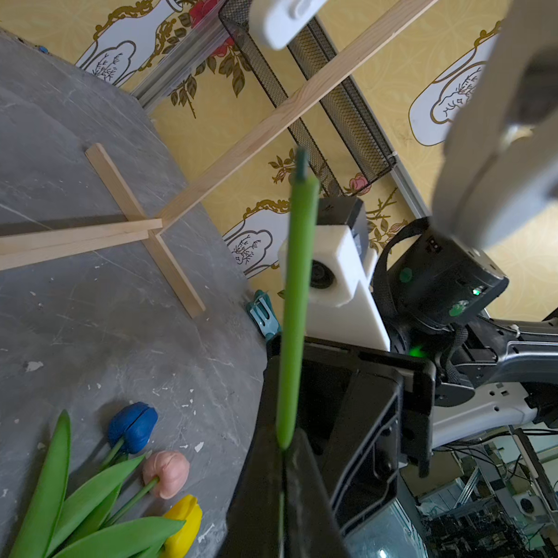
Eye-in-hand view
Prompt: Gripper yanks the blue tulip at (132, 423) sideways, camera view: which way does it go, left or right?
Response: right

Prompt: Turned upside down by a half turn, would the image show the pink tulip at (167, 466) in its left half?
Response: no

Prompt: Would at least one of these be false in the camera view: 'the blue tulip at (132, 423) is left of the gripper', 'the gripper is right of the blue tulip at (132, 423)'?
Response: no

